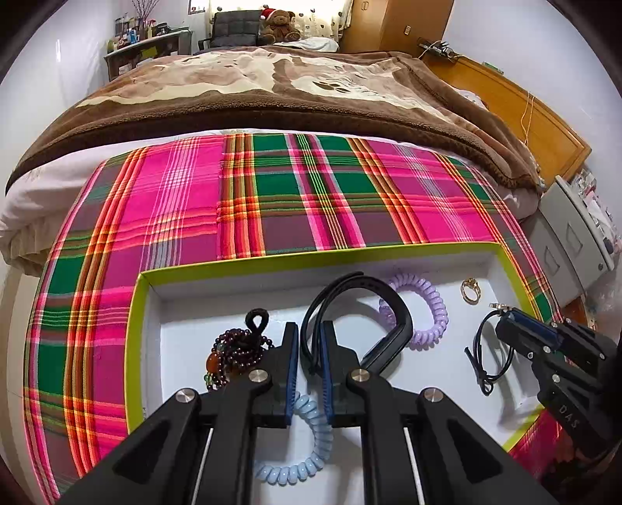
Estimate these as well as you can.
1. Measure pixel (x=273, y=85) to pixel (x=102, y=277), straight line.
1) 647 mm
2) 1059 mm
1)
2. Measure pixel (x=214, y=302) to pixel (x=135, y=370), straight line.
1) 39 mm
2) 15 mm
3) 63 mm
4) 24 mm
3)
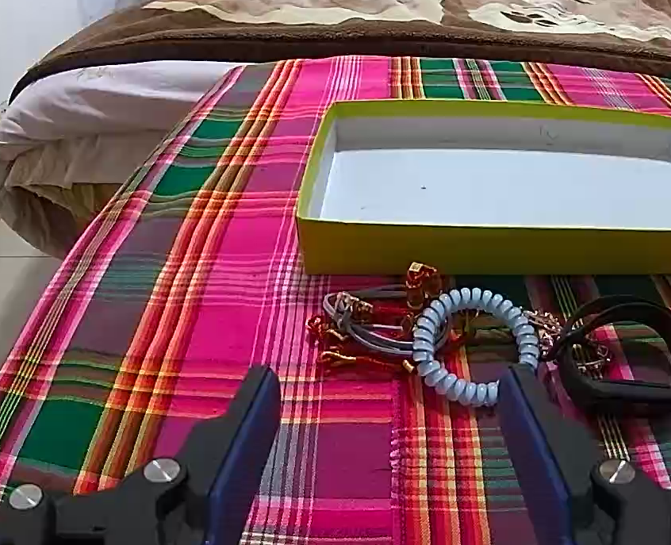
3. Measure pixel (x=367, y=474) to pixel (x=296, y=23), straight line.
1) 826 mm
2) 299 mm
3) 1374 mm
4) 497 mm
1)
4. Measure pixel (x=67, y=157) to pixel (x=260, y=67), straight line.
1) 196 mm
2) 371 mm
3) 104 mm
2)
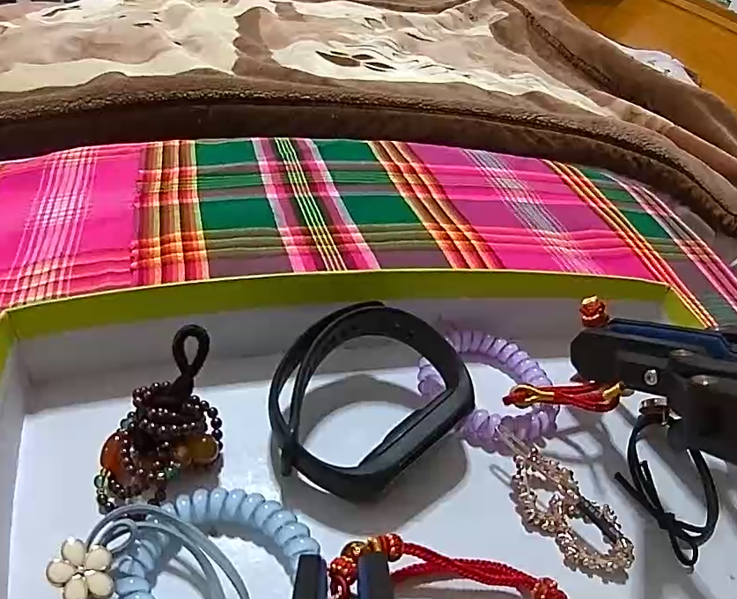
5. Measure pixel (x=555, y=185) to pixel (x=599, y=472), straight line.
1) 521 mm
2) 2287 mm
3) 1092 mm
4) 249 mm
4)
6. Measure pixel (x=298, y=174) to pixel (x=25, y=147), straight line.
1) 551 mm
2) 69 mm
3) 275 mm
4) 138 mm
3)
